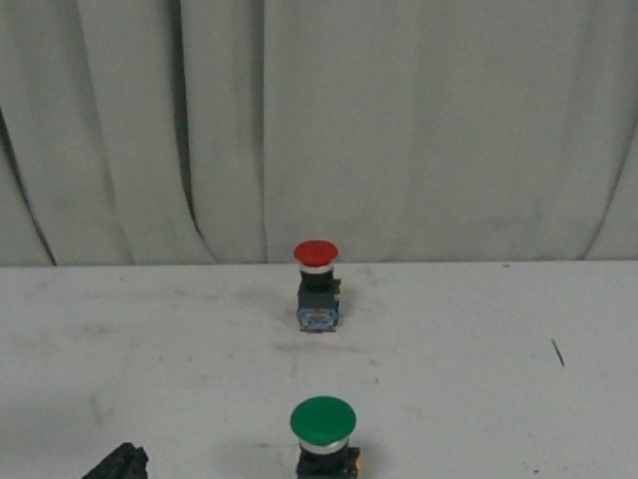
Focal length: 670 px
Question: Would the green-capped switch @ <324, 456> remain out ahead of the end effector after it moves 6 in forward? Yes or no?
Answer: yes

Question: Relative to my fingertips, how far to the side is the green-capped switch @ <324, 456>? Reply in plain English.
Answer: The sideways correction needed to align the end effector with the green-capped switch @ <324, 456> is 0.6 in to the left.

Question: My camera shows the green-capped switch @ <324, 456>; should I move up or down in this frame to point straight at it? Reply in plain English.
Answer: To point straight at the green-capped switch @ <324, 456>, the robot's hand shifts in its camera picture down.

